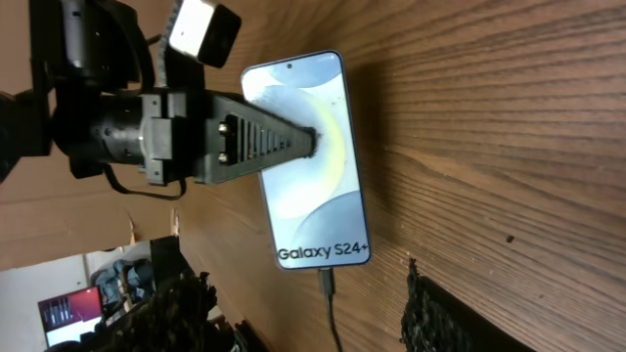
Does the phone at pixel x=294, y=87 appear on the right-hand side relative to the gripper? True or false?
false
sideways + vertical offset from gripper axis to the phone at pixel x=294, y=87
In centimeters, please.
It's 1 centimeter to the left and 3 centimeters up.
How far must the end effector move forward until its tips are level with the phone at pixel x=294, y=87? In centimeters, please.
Looks like 16 centimeters.
